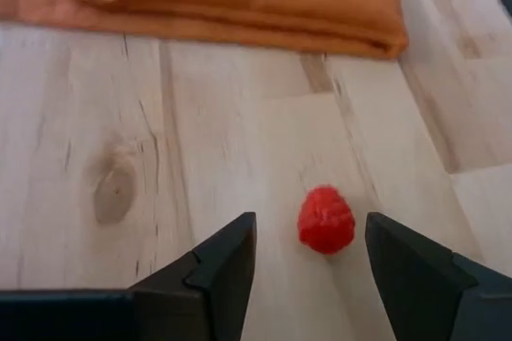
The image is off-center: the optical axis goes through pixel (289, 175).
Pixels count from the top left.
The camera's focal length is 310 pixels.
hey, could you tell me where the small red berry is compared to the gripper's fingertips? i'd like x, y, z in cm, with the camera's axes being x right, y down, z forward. 0.4, -0.1, 0.9
